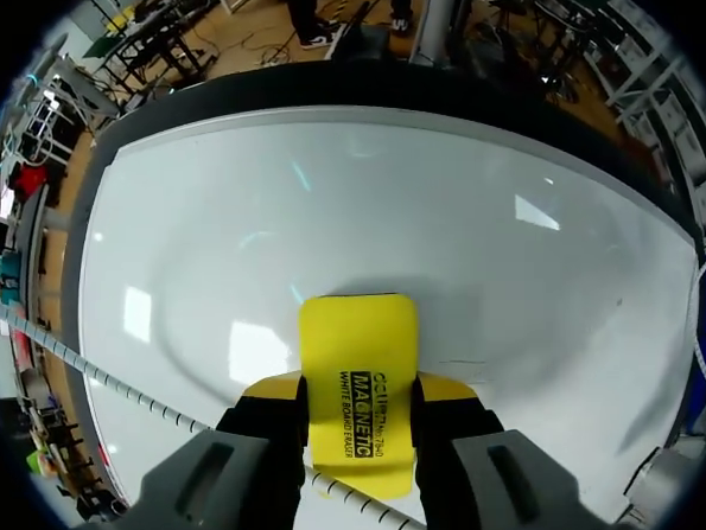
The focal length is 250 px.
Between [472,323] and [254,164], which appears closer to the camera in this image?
[472,323]

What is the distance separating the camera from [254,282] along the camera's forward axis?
13.3 cm

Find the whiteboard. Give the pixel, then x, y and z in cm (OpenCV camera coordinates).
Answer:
(329, 215), at (-1.3, -2.7, 13.4)

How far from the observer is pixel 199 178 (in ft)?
0.485

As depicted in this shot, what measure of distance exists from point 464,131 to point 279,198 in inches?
4.89

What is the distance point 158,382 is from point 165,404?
18 mm

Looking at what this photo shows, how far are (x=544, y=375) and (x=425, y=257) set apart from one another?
108 millimetres

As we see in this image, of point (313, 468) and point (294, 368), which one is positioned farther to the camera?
point (294, 368)

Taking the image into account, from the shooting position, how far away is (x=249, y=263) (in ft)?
0.441

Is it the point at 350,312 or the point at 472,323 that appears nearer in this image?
the point at 350,312

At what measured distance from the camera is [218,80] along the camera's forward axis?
0.171 metres

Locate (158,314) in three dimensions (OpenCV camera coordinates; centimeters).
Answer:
(-14.0, 3.5, 13.7)

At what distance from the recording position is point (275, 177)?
0.141m

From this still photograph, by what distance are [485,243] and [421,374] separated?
78 millimetres

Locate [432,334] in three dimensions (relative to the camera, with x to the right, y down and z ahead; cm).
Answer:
(4.1, 3.6, 12.0)

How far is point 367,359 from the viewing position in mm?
92

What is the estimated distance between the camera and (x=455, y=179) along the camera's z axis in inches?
5.11

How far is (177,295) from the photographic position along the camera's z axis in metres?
0.137

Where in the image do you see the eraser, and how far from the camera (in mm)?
(360, 388), 90 mm
